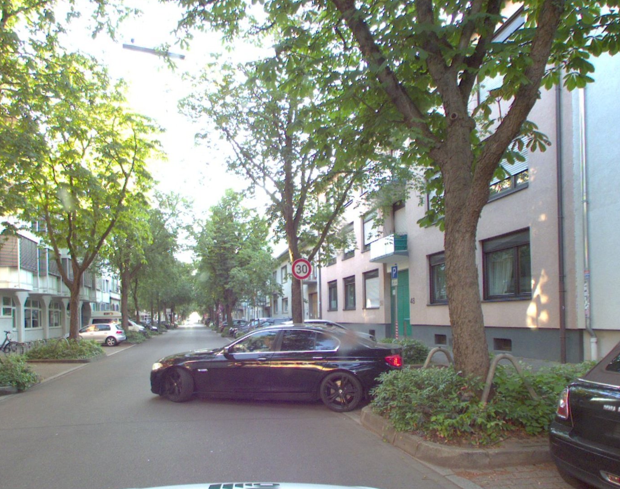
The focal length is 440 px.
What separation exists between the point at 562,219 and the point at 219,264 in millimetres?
31566

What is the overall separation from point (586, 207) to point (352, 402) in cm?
760

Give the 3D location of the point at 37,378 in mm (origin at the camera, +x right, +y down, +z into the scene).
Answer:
(-7102, 3375, 10077)

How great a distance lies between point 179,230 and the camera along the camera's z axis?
3046cm

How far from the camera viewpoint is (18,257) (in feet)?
71.2

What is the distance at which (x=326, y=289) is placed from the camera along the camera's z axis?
30519 millimetres

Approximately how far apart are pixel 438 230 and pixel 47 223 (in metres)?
15.3

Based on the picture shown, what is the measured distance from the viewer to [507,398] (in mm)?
6045

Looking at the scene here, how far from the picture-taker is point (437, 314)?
1709 centimetres

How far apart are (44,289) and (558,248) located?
27.3m

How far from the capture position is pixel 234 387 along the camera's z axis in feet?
24.3

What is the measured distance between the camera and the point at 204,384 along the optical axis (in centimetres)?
752

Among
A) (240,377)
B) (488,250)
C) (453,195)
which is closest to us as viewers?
(453,195)

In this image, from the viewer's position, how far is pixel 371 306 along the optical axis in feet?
77.1

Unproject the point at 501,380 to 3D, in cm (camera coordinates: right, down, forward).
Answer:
(238, 174, 586)

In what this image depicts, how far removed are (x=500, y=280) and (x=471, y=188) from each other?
10.5m

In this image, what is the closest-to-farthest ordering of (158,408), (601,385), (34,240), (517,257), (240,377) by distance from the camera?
(601,385) < (158,408) < (240,377) < (517,257) < (34,240)

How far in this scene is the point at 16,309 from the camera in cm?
2422

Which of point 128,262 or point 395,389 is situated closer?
point 395,389

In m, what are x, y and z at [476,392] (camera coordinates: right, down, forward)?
(1.93, 1.75, 5.37)

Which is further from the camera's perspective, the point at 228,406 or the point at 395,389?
the point at 228,406

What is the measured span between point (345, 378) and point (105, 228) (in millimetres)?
15556

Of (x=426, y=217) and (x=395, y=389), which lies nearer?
(x=395, y=389)
